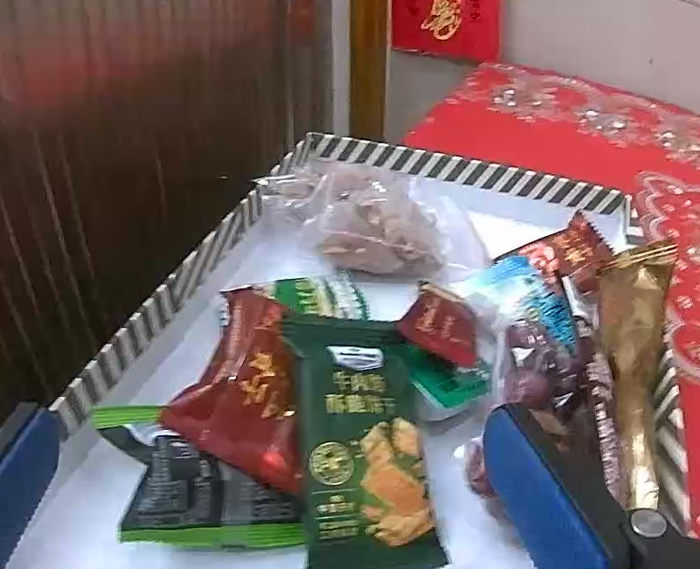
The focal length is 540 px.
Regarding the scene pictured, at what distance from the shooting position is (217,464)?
162 millimetres

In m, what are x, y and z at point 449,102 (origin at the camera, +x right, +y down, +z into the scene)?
(0.112, -0.194, 0.552)

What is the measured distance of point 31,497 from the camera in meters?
0.083

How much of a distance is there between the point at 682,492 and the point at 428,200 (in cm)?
24.1

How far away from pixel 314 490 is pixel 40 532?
0.342ft

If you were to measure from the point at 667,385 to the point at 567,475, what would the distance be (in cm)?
14.5

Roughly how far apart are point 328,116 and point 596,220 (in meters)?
0.542

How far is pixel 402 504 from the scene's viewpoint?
0.561 ft

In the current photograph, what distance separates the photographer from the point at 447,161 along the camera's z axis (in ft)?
1.119

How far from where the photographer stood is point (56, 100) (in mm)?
350

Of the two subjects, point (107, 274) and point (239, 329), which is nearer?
point (239, 329)

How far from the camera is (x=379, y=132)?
33.99 inches

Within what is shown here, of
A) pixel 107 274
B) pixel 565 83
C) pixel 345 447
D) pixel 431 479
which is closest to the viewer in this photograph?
pixel 345 447

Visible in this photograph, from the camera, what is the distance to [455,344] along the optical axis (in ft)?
0.690

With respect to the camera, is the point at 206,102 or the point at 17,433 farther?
the point at 206,102

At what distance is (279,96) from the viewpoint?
25.57 inches

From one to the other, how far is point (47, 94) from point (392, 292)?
294mm

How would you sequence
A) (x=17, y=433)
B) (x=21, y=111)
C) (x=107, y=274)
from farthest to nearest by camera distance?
(x=107, y=274) > (x=21, y=111) > (x=17, y=433)

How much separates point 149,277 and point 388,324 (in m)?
0.386

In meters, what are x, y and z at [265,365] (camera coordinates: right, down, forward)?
(-0.029, 0.028, 0.183)

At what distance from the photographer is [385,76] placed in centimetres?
82.3

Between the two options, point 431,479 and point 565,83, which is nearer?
point 431,479

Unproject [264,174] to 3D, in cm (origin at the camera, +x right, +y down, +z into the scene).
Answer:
(-10.8, -14.1, 67.2)
